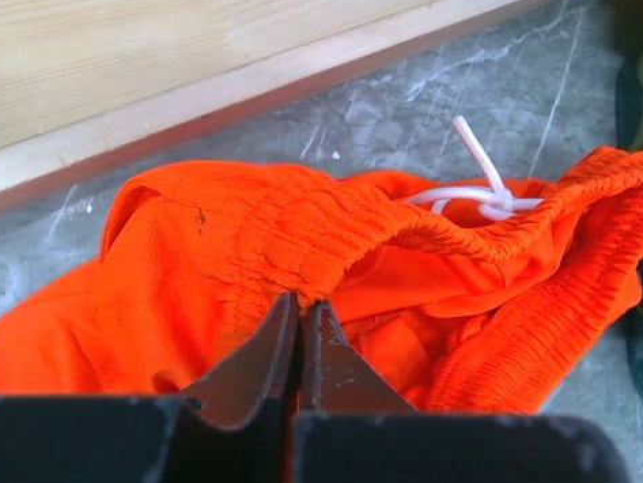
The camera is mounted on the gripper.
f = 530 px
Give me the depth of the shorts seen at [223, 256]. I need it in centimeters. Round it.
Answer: 17 centimeters.
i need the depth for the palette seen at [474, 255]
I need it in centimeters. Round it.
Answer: I don't see any palette in this image.
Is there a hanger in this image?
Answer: No
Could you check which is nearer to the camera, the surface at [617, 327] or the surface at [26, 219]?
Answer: It's the surface at [26, 219].
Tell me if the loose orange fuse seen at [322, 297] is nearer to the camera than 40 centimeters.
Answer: This photo doesn't show any loose orange fuse.
